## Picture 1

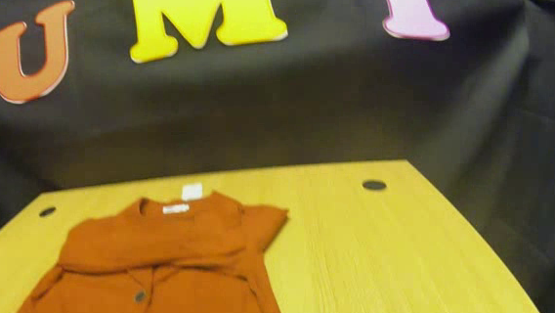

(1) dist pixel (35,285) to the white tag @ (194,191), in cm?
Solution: 44.7 centimeters
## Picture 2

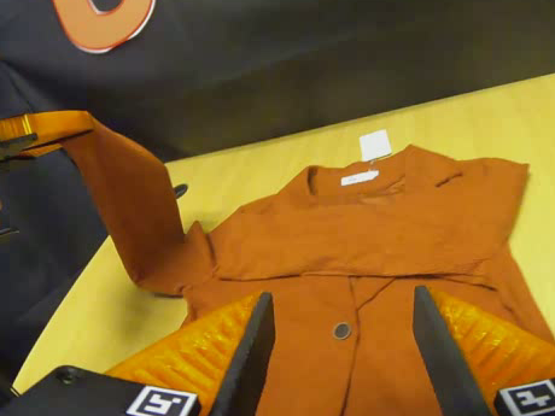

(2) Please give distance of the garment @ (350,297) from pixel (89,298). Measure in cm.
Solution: 51.3 centimeters
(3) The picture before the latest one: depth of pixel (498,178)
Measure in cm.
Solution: 74.3 centimeters
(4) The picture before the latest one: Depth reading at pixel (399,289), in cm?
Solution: 36.8 centimeters
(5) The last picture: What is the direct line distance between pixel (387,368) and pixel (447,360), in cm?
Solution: 26.4 centimeters
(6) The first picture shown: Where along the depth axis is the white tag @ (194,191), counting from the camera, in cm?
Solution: 74.9 centimeters
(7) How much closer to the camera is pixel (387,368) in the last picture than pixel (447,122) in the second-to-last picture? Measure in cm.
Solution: 42.4 centimeters
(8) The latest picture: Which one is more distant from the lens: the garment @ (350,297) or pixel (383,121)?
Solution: pixel (383,121)
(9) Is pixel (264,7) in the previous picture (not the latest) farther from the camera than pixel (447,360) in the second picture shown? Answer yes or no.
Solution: yes
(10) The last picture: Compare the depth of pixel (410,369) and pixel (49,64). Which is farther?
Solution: pixel (49,64)
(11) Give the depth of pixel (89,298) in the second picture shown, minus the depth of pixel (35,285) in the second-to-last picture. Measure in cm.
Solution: 27.9 centimeters
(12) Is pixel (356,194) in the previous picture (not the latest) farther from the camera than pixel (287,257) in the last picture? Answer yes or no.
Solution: yes
